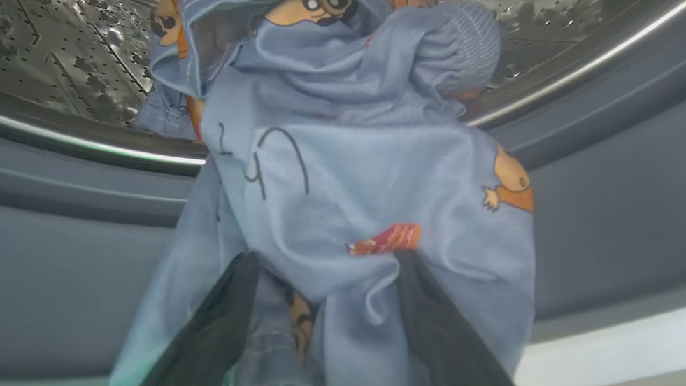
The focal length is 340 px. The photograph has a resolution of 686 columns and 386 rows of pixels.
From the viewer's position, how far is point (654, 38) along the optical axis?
0.102 meters

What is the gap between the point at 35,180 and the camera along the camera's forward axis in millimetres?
102

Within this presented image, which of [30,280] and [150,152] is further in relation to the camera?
[150,152]

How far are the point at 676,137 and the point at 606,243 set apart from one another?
34 mm

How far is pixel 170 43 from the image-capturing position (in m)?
0.142

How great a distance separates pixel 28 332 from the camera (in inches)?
3.17

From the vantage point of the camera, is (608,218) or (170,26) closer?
(608,218)

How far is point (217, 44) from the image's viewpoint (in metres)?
0.125

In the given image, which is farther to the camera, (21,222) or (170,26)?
(170,26)

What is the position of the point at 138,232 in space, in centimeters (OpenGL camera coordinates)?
(-6.9, -1.3, -11.3)

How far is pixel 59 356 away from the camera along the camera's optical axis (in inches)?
3.22

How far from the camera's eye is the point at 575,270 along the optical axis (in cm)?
9.6

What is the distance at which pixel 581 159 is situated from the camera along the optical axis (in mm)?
106

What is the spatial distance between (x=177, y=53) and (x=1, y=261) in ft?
0.320

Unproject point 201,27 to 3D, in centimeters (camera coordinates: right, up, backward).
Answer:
(-5.0, 5.9, -12.0)

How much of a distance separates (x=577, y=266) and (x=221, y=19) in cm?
13.9
